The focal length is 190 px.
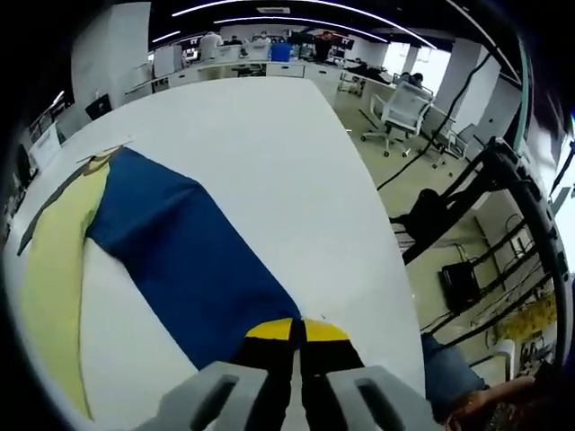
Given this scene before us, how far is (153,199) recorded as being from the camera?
17.3cm

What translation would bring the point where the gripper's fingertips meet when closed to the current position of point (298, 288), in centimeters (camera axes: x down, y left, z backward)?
(-0.9, 0.8, -2.0)

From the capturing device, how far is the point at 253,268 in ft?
0.48

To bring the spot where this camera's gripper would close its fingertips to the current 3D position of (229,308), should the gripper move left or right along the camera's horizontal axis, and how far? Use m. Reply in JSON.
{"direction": "left", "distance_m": 0.058}

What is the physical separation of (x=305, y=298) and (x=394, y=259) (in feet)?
0.33

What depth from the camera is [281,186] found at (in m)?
0.21

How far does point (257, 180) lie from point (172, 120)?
335mm

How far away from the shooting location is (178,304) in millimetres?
119

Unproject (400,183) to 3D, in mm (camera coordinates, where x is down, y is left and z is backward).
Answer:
(-446, -990, -1543)

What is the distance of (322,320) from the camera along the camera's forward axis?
134 millimetres

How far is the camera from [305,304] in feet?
0.46

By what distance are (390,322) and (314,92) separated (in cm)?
66.1

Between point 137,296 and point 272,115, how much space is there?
15.23 inches

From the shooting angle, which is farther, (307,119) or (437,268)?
(437,268)

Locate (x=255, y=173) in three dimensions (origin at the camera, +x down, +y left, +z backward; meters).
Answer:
(-0.071, 0.048, -0.222)

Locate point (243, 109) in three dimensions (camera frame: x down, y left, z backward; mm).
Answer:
(-274, 114, -355)

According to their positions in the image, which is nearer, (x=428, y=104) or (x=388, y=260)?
(x=388, y=260)

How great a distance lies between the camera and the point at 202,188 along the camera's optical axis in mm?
189

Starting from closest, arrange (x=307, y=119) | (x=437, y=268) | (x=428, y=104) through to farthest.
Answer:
(x=307, y=119) → (x=437, y=268) → (x=428, y=104)

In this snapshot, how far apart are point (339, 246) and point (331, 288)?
0.141 ft

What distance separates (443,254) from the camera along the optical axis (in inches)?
44.49

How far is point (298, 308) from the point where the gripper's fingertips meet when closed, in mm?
14

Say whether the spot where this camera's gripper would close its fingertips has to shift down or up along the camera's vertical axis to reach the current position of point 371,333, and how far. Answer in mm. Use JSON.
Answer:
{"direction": "down", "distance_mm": 28}

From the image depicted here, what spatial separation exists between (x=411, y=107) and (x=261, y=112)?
203.3 cm

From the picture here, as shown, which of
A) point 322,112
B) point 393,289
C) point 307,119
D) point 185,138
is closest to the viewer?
point 393,289

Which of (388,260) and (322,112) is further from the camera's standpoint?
(322,112)

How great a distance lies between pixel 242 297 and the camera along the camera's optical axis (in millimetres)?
128
